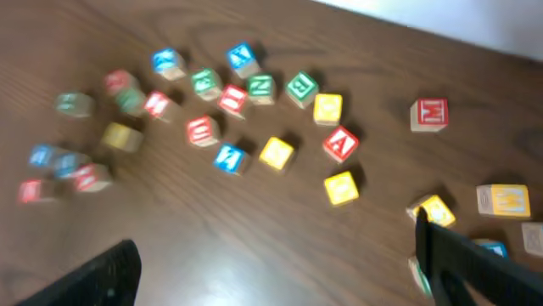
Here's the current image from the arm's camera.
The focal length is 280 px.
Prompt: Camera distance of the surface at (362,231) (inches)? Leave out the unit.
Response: 12.9

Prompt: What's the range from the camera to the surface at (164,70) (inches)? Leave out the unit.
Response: 15.4

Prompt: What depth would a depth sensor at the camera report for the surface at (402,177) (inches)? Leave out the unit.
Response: 12.9

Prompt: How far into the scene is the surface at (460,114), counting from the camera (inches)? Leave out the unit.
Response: 12.8

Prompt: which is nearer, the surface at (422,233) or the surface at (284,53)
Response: surface at (422,233)

